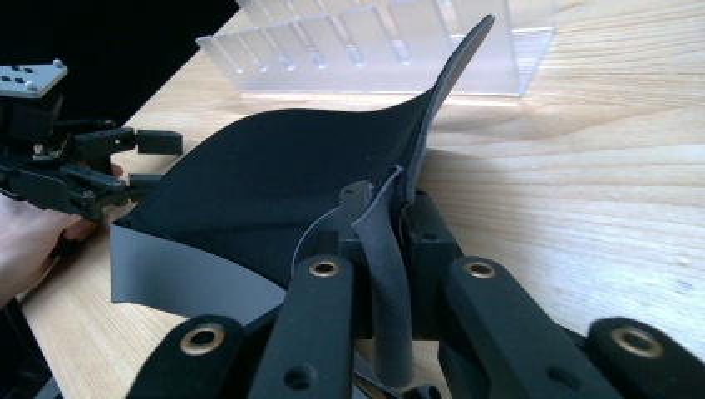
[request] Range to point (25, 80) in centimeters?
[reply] 24.4 centimetres
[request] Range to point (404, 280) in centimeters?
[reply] 7.9 centimetres
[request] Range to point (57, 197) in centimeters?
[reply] 26.0 centimetres
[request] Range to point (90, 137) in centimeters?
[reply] 28.1 centimetres
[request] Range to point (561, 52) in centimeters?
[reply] 21.4 centimetres
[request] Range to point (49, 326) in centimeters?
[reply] 28.9 centimetres
